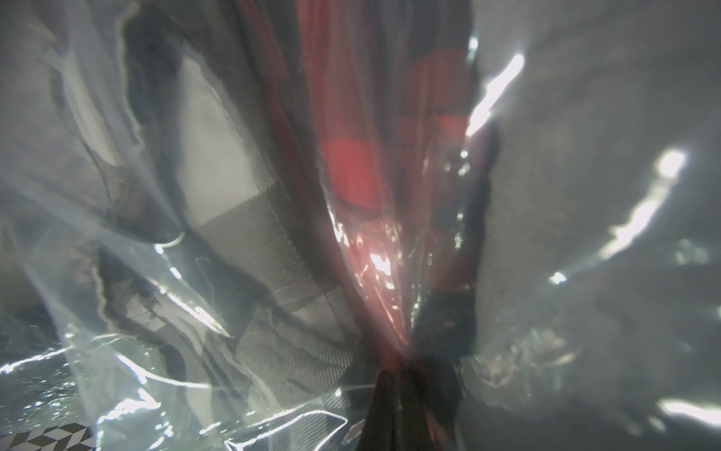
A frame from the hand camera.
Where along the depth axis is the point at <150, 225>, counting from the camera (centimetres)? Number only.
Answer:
7.5
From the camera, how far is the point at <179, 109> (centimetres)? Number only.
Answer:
6.6
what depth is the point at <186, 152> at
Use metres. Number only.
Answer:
0.068
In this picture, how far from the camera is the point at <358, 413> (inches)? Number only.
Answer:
3.5
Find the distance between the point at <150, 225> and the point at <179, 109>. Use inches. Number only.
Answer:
1.3
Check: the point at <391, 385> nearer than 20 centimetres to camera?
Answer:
Yes
